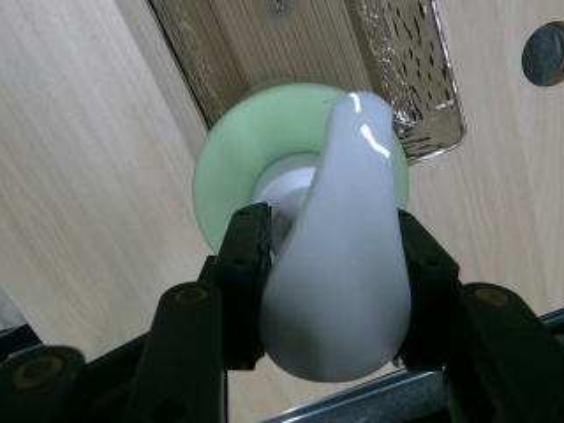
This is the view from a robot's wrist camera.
Operator: For my depth test, please say which of the bin at (408,80) and the green shoulder at (233,159) is the farther object.
Robot: the bin
Operator: The point at (27,319): less than 10 centimetres from camera? Reply YES or NO.
Robot: NO
Operator: Order the point at (140,314) and the point at (81,44) by distance to the camera: which is closest?
Robot: the point at (81,44)
Operator: how far away is the point at (191,108) from the camera in this shot
(Unit: centimetres) Roughly is fine.
Robot: 31 centimetres
Operator: distance the bin at (408,80) and the green shoulder at (233,159)
(Unit: centimetres) Roughly is fine.
Robot: 20 centimetres
Operator: Find the depth of the point at (554,103). (Unit: centimetres) Roughly is fine.
Robot: 32 centimetres
